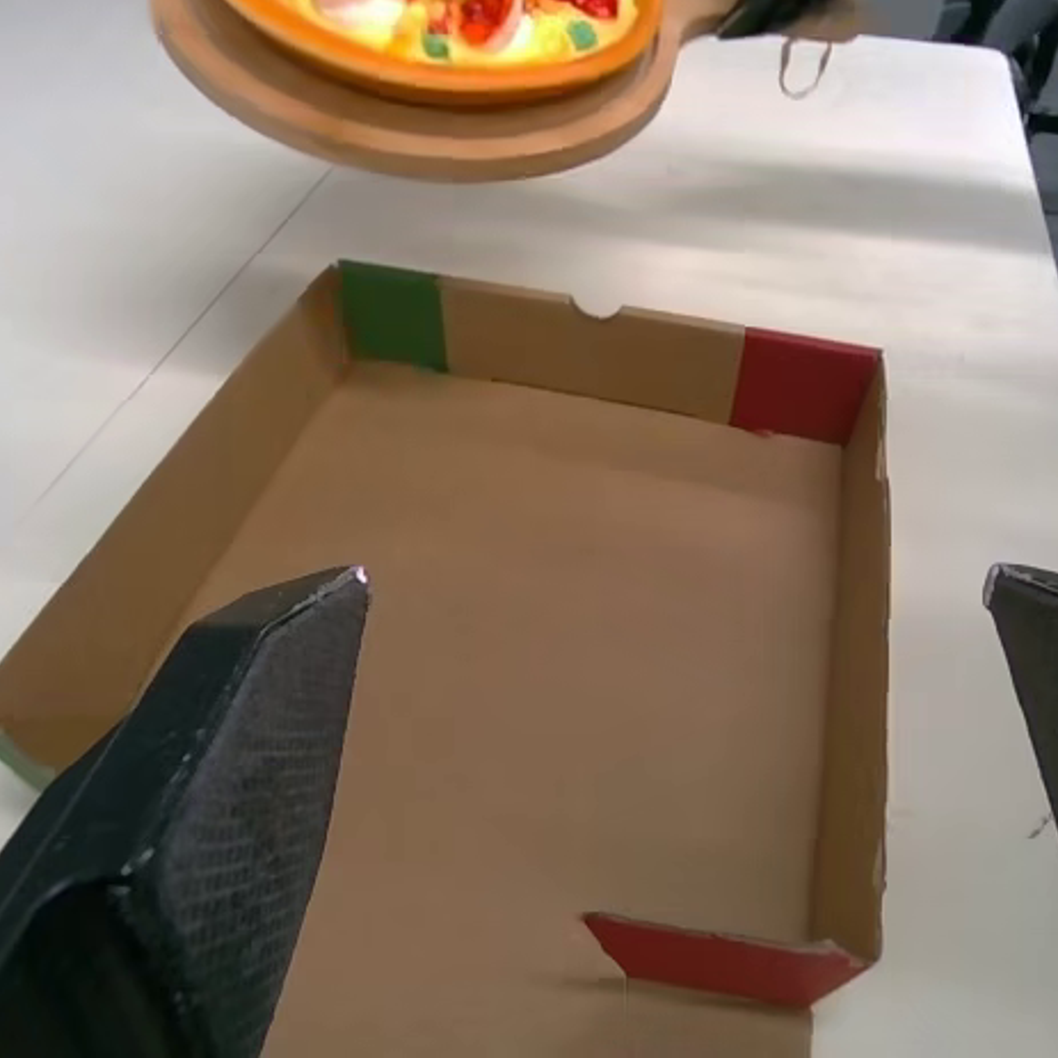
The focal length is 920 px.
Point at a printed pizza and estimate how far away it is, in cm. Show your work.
Pixel: (423, 12)
Endpoints: (300, 13), (636, 13)
Size in the image = 636 - 300 = 336 px
Physical size ≈ 11.3 cm
Depth = focal length · physical size / size in the image = 920 · 11.3 / 336 = 30.9 cm
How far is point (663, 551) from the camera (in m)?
0.319
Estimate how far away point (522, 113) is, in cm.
29.4
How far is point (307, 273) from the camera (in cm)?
43.2
